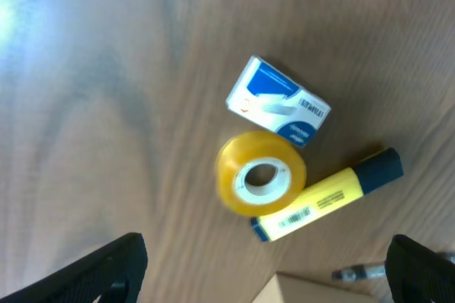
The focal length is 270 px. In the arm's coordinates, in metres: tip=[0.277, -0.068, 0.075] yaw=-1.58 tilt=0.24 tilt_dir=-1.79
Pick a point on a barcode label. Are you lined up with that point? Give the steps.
Barcode label: at (304, 213)
Going straight down, the gripper lands at: (231, 143)
Gap right in the image ≈ 0.049 m
Gap up in the image ≈ -0.056 m
Image right, in the arm's axes = (cos(yaw), sin(yaw)) = (cos(-1.58), sin(-1.58)) = (-0.009, -1.000)
Image up, in the arm's axes = (-sin(yaw), cos(yaw)) = (1.000, -0.009)
Move = gap right × image right + gap up × image up = 0.049 × (-0.009, -1.000) + (-0.056) × (1.000, -0.009) = (-0.056, -0.048) m
Target = tip + move = (0.277, -0.068) + (-0.056, -0.048) = (0.221, -0.116) m
Distance to move = √((-0.056)² + (-0.048)²) = 0.074 m
Lined up (within 0.02 m)? 0.074 ≥ 0.02, so no
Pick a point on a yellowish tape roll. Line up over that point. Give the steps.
Yellowish tape roll: at (257, 148)
Going straight down, the gripper lands at: (231, 143)
Gap right in the image ≈ 0.014 m
Gap up in the image ≈ -0.001 m
Image right, in the arm's axes = (cos(yaw), sin(yaw)) = (cos(-1.58), sin(-1.58)) = (-0.009, -1.000)
Image up, in the arm's axes = (-sin(yaw), cos(yaw)) = (1.000, -0.009)
Move = gap right × image right + gap up × image up = 0.014 × (-0.009, -1.000) + (-0.001) × (1.000, -0.009) = (-0.001, -0.014) m
Target = tip + move = (0.277, -0.068) + (-0.001, -0.014) = (0.276, -0.082) m
Distance to move = √((-0.001)² + (-0.014)²) = 0.014 m
Lined up before moving (within 0.02 m)? 0.014 < 0.02, so yes
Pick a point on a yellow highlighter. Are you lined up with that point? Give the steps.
Yellow highlighter: at (345, 186)
Going straight down, the gripper lands at: (231, 143)
Gap right in the image ≈ 0.076 m
Gap up in the image ≈ -0.036 m
Image right, in the arm's axes = (cos(yaw), sin(yaw)) = (cos(-1.58), sin(-1.58)) = (-0.009, -1.000)
Image up, in the arm's axes = (-sin(yaw), cos(yaw)) = (1.000, -0.009)
Move = gap right × image right + gap up × image up = 0.076 × (-0.009, -1.000) + (-0.036) × (1.000, -0.009) = (-0.037, -0.076) m
Target = tip + move = (0.277, -0.068) + (-0.037, -0.076) = (0.240, -0.144) m
Distance to move = √((-0.037)² + (-0.076)²) = 0.085 m
Lined up (within 0.02 m)? 0.085 ≥ 0.02, so no
